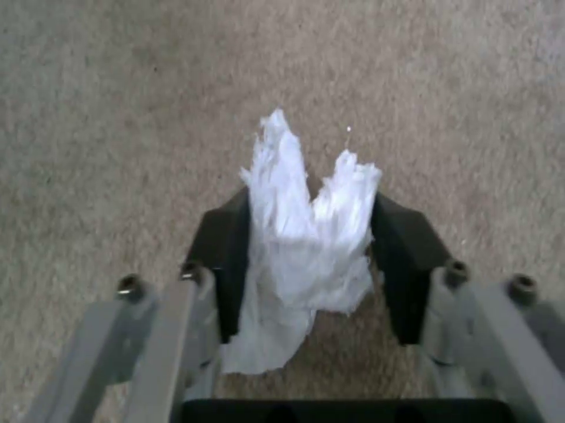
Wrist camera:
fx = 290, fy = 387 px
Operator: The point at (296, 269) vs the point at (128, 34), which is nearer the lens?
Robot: The point at (296, 269)
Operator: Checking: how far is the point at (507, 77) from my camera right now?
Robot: 14.4 cm
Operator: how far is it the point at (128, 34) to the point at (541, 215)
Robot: 20.9 cm
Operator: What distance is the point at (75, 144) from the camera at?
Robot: 13.5 cm
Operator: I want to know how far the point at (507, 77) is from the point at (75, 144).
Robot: 21.4 cm
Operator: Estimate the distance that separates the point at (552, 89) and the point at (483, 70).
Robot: 3.3 cm
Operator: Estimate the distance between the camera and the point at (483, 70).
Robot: 14.6 cm
